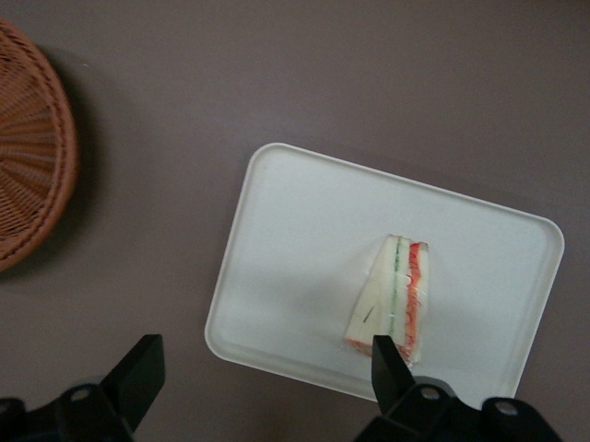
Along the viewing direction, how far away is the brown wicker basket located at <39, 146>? ~40.7 cm
